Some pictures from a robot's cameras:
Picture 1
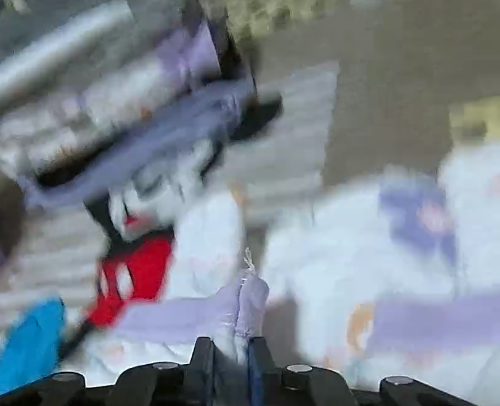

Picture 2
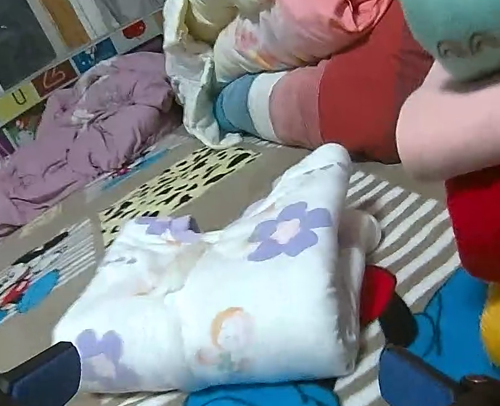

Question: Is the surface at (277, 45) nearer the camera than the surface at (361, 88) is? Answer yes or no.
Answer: No

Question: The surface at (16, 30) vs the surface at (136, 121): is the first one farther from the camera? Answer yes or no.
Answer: Yes

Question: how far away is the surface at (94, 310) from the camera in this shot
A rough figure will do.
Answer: It's roughly 29 centimetres from the lens.

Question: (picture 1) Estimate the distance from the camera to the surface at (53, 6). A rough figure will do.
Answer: The camera is 36 centimetres from the surface at (53, 6).

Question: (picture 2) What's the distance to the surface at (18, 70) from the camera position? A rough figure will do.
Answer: I'd say 153 centimetres.

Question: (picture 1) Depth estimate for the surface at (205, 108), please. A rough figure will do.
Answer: I'd say 38 centimetres.

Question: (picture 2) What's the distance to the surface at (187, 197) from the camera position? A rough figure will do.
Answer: Roughly 65 centimetres from the viewpoint.

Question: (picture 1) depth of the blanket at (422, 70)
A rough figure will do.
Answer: Estimated at 31 centimetres.

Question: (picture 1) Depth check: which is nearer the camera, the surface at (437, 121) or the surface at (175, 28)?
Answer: The surface at (437, 121) is the nearer one.

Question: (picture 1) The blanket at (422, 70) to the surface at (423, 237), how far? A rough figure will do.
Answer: It comes to 18 centimetres.

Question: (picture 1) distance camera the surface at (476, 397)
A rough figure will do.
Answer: It's about 12 centimetres away.

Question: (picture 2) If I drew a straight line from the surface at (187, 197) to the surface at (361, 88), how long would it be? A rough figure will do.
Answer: Approximately 32 centimetres.

